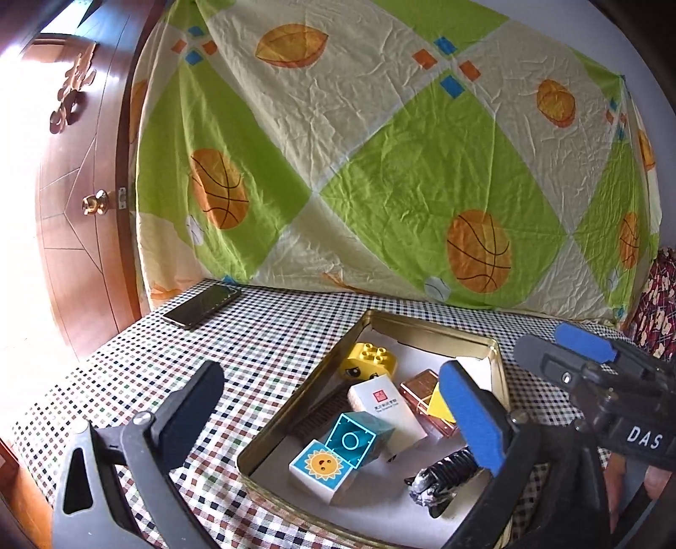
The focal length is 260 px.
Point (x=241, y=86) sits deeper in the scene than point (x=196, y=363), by 0.070 m.
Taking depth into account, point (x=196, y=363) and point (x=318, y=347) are 0.172 m apart.
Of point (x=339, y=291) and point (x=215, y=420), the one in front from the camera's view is point (x=215, y=420).
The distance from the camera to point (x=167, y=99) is 0.366 m.
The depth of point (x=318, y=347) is 0.359 m.
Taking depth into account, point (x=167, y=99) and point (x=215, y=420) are 0.620 m apart.
